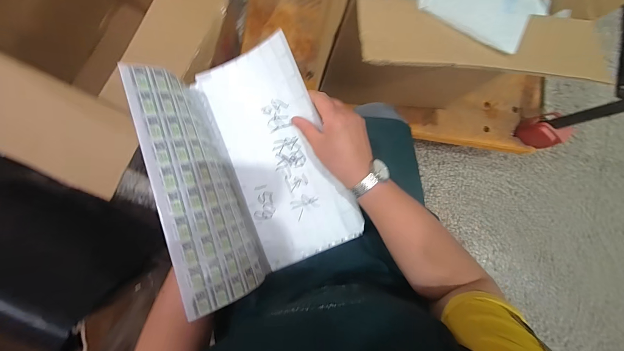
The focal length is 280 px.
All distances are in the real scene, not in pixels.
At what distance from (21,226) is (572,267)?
1529 millimetres

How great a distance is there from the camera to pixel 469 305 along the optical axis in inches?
11.01

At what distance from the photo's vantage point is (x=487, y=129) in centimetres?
78.9

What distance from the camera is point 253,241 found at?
1.287ft

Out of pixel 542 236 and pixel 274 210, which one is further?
pixel 542 236

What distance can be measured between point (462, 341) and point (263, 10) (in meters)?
0.804

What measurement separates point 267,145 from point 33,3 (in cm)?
75.0

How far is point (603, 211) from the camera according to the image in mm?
1054

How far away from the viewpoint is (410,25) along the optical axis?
1.347 ft

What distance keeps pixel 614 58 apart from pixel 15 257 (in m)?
1.182

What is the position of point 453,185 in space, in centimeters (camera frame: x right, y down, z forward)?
(48.8, 3.5, 97.1)

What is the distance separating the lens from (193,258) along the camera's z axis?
12.02 inches

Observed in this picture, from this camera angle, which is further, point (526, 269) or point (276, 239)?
point (526, 269)

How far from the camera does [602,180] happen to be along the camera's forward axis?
1.059 metres

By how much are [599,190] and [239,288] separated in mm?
1381

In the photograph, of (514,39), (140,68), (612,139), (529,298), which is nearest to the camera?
(140,68)

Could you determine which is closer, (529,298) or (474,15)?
(474,15)

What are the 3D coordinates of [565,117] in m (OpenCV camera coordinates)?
(0.609, -0.140, 0.673)

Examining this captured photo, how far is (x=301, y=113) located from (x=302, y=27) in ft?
1.605

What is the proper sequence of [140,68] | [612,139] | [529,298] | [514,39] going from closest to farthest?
[140,68] → [514,39] → [529,298] → [612,139]

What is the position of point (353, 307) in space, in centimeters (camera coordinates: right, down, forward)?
(3.9, 12.6, 26.8)

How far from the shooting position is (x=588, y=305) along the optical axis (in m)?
1.005

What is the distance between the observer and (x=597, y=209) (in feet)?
3.441
